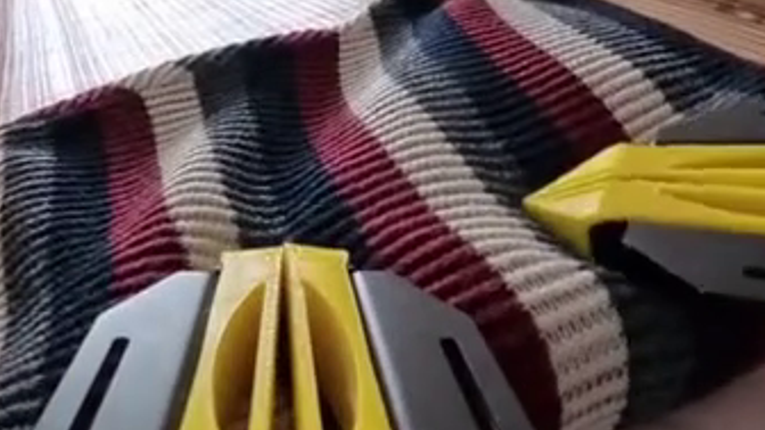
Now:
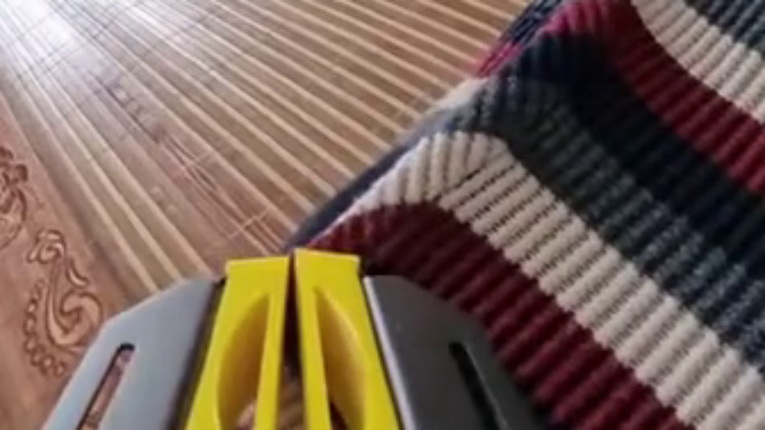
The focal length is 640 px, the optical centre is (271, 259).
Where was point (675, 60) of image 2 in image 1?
[357, 75]
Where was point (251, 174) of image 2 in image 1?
hidden
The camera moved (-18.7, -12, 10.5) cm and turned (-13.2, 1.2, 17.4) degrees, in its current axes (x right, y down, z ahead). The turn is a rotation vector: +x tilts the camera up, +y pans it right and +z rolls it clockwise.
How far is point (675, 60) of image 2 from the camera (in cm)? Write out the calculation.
Same point in image 1: (357, 75)
Lens distortion: too large to triangulate
Estimated depth ~ 24.9 cm
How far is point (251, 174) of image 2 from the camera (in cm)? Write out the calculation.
Same point in image 1: hidden, so can't triangulate
Estimated depth ~ 36.5 cm
